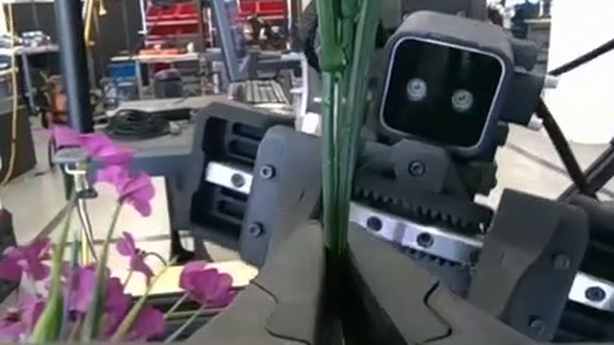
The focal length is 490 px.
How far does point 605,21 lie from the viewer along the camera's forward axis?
3.70 metres

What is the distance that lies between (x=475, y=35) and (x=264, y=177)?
0.310 feet

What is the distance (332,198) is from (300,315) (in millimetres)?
39

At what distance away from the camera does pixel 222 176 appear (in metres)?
0.20

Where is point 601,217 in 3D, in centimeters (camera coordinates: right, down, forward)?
(9.6, 1.5, 16.5)

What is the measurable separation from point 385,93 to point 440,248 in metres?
0.06

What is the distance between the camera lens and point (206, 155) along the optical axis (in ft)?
0.66

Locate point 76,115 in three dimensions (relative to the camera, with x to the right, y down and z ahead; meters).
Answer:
(-0.442, -0.109, 0.916)

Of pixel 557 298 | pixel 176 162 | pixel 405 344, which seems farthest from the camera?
pixel 176 162

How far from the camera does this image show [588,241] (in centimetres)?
16.7

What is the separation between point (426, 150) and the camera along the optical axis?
0.623 ft

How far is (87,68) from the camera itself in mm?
918

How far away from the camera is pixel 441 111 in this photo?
0.615ft

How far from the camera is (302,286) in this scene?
0.07 metres

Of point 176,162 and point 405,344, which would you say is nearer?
point 405,344

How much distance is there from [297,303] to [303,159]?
4.37 inches

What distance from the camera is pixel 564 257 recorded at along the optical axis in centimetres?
15.3

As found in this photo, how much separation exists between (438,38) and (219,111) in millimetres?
89

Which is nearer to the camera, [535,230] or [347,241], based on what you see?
[347,241]

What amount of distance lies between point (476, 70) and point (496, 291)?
0.08m

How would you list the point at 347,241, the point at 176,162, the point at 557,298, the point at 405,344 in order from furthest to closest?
1. the point at 176,162
2. the point at 557,298
3. the point at 347,241
4. the point at 405,344

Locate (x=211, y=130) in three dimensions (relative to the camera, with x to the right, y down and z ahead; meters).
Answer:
(-0.040, -0.017, 0.201)

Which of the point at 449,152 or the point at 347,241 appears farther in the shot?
the point at 449,152
